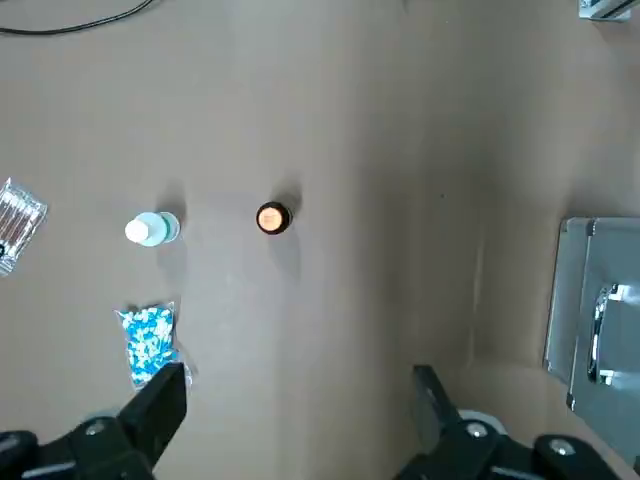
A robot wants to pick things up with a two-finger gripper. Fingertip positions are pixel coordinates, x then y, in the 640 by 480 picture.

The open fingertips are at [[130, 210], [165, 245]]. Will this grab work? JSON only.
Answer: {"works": true}

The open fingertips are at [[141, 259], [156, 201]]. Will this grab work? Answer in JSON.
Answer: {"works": true}

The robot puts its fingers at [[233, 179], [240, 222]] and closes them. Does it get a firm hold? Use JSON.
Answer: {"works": false, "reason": "misses"}

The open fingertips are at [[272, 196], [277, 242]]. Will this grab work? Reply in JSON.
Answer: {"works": true}

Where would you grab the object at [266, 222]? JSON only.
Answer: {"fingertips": [[268, 199], [279, 240]]}

